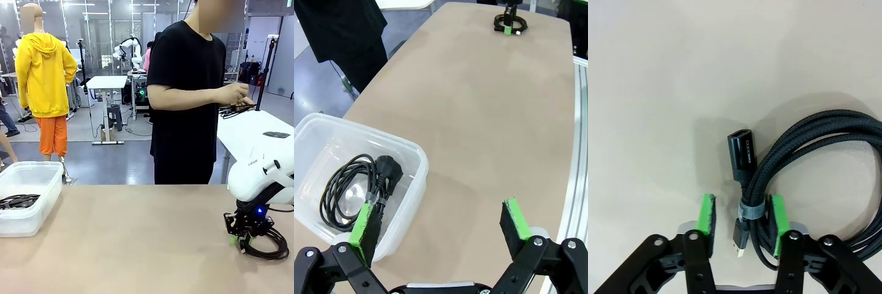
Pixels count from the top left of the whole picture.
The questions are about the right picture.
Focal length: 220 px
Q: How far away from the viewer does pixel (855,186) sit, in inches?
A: In camera coordinates, pixel (855,186) has a depth of 5.9 inches.
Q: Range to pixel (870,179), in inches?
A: Measured from the camera, pixel (870,179) is 5.7 inches away.
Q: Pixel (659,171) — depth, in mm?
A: The camera sees pixel (659,171) at a depth of 160 millimeters.
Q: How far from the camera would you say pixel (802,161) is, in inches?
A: From where the picture was taken, pixel (802,161) is about 5.8 inches away.
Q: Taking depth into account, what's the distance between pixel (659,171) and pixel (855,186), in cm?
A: From pixel (659,171) to pixel (855,186) it is 14.9 centimeters.
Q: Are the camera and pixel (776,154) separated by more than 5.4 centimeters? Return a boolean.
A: True
